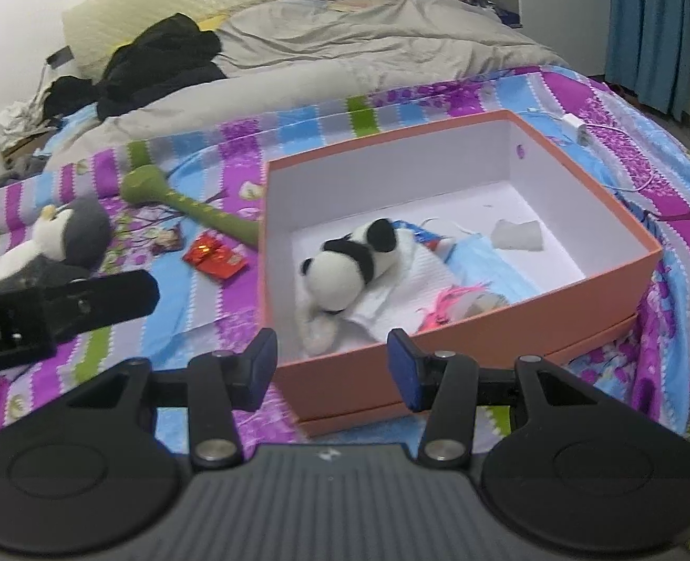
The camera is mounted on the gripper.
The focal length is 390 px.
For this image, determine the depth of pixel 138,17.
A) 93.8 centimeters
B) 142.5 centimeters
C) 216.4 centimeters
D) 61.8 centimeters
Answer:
B) 142.5 centimeters
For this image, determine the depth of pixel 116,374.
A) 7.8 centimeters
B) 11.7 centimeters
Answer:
A) 7.8 centimeters
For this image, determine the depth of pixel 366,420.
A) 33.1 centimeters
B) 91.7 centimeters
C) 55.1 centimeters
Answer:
A) 33.1 centimeters
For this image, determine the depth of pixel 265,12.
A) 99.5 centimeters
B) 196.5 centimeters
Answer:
A) 99.5 centimeters
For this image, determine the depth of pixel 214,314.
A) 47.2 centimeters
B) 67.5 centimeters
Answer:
A) 47.2 centimeters
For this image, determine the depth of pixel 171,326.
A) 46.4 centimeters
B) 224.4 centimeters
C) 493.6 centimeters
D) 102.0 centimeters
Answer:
A) 46.4 centimeters
